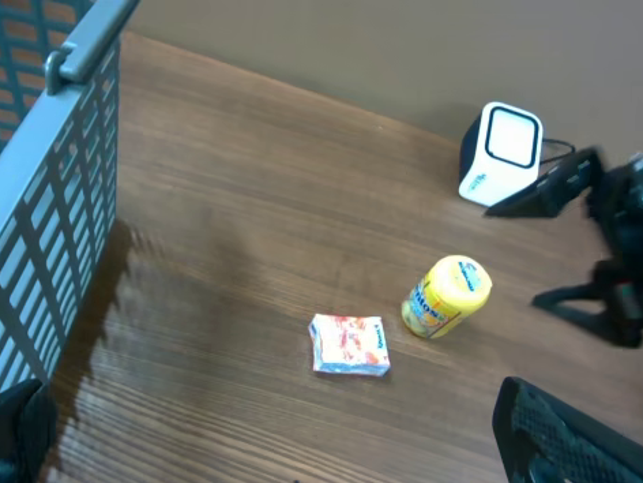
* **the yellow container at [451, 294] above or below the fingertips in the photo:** above
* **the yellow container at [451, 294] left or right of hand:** right
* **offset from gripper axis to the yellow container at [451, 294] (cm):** right: 16.6 / down: 15.0
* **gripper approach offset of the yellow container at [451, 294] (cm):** 28.2
